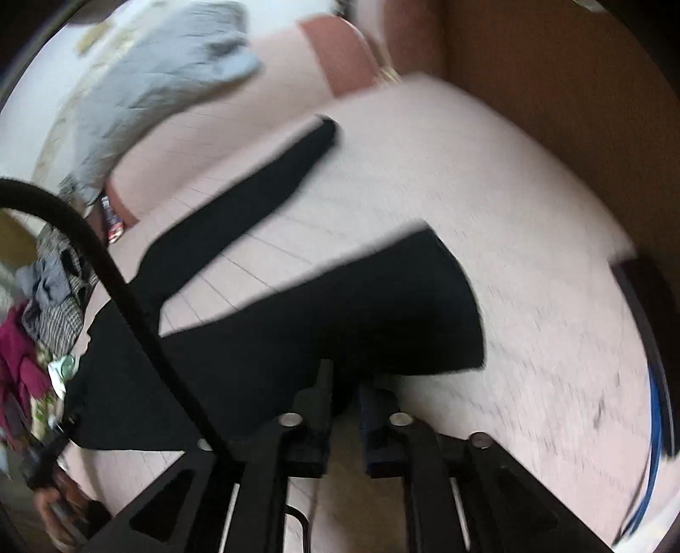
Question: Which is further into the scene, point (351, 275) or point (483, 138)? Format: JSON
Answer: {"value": "point (483, 138)"}

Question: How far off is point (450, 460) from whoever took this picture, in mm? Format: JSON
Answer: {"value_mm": 65}

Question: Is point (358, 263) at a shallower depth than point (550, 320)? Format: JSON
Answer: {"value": false}

